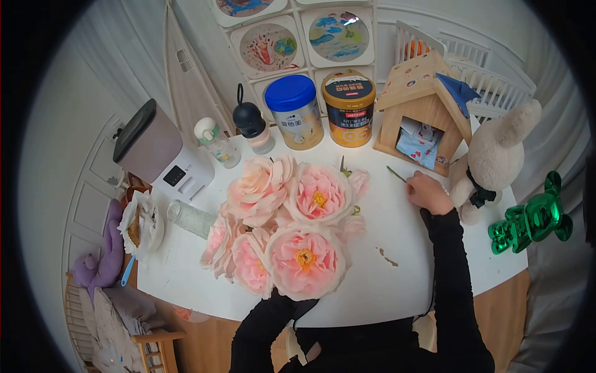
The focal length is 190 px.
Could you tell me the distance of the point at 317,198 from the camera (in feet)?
0.65

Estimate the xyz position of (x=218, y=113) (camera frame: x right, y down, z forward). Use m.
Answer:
(-0.794, -0.745, 1.397)

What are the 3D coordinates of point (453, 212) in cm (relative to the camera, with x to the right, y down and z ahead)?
(26.9, 2.6, 28.0)

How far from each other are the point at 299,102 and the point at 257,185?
29.7 cm

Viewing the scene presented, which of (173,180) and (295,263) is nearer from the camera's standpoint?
(295,263)

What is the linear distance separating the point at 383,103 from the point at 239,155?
0.46 meters

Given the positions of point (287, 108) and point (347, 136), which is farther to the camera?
point (347, 136)

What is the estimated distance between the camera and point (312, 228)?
0.508ft

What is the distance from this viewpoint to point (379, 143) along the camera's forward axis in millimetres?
495

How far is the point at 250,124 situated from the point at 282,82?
5.56 inches

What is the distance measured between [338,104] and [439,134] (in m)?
0.28

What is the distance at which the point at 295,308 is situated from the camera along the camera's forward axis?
1.120 feet

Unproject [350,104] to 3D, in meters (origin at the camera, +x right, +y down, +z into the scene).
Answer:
(0.089, -0.206, 0.372)

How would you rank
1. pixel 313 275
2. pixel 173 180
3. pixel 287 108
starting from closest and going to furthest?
pixel 313 275 → pixel 287 108 → pixel 173 180

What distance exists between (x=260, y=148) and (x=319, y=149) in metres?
0.18

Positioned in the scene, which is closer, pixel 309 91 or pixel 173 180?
pixel 309 91

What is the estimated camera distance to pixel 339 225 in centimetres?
17.0

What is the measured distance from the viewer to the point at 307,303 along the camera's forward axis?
34.5 centimetres

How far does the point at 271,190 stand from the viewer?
0.582 feet

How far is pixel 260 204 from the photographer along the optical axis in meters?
0.17

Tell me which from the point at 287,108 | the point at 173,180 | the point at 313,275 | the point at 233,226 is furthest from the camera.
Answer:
the point at 173,180

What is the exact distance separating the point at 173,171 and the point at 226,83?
4.437 ft

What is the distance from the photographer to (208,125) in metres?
0.42
